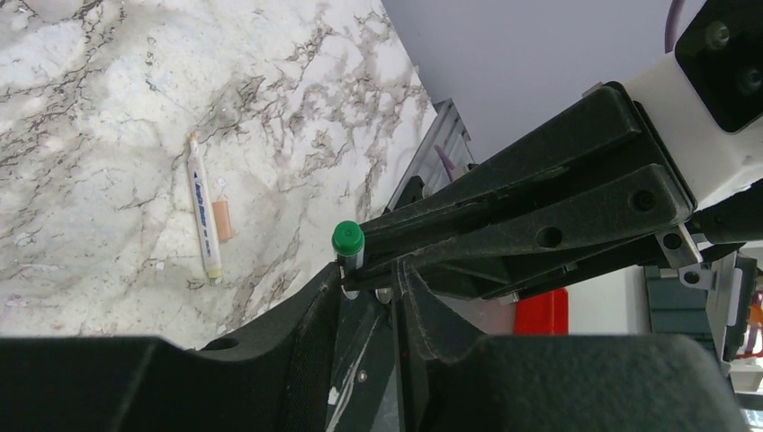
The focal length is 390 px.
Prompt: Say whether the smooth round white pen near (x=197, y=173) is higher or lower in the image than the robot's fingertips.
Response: Higher.

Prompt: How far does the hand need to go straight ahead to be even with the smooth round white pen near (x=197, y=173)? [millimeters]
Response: 140 mm.

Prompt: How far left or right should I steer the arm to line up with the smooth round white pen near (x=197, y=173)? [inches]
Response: Left by 5.4 in.

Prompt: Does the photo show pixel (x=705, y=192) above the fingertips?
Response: Yes.

